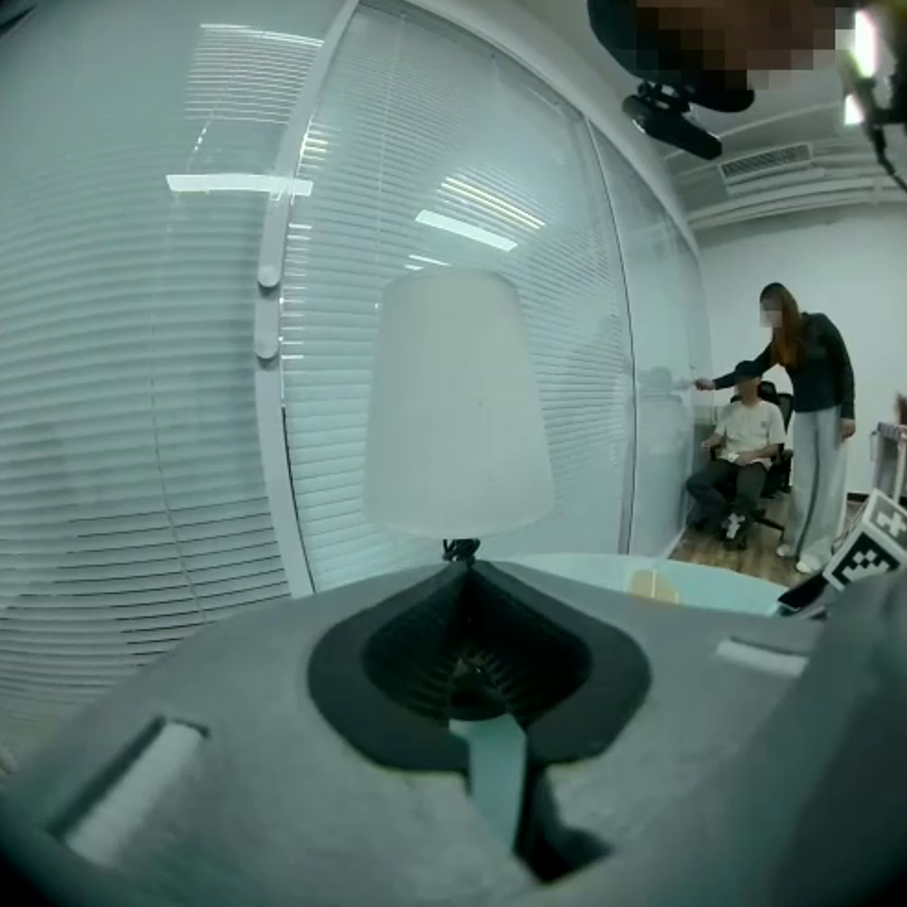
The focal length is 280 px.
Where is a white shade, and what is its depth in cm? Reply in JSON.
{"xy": [457, 451], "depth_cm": 15.7}
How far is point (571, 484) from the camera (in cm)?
73.2
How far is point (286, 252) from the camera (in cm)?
30.9
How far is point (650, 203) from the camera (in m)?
1.226
